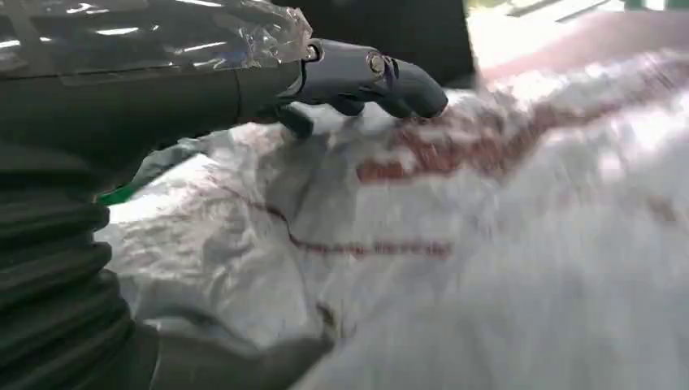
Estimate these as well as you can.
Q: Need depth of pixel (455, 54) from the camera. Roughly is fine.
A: approx. 30 centimetres
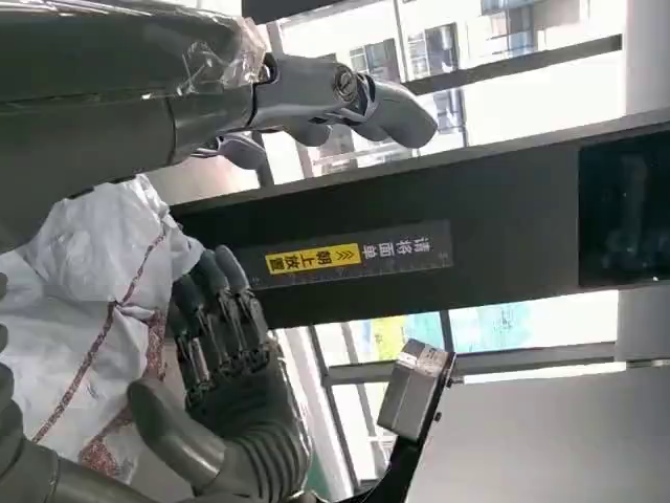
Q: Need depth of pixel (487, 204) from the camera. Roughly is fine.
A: approx. 40 centimetres
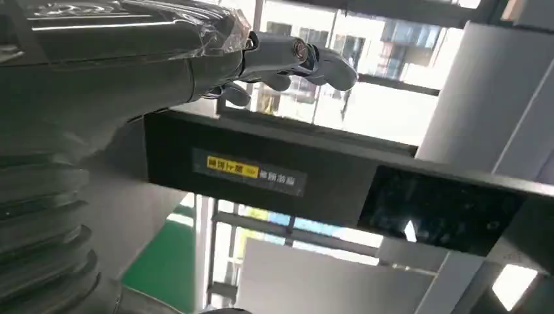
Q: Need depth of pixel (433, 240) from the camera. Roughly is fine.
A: approx. 49 centimetres
